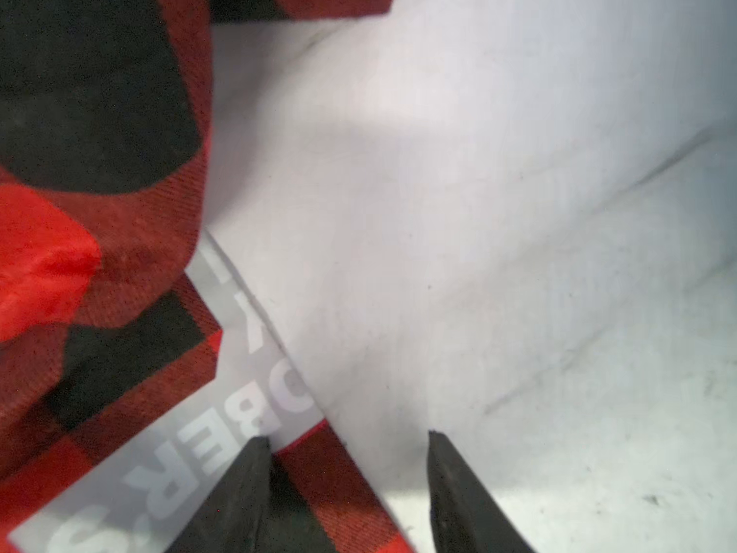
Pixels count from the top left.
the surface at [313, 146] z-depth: 9.7cm
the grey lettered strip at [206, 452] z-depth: 9.5cm
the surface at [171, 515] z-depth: 9.3cm
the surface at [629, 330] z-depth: 11.0cm
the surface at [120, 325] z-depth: 8.5cm
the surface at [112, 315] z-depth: 8.1cm
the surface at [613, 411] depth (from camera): 11.0cm
